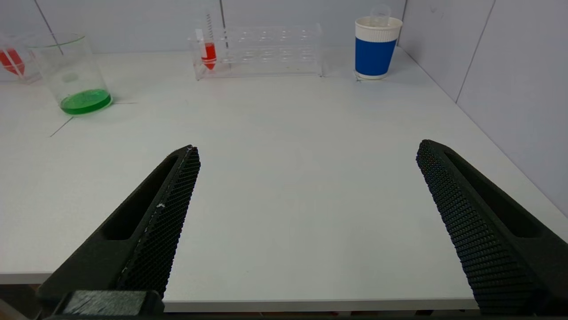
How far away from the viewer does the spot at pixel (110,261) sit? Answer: 7.0 cm
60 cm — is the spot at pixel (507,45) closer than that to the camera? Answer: yes
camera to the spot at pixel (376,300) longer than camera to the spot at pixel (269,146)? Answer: no
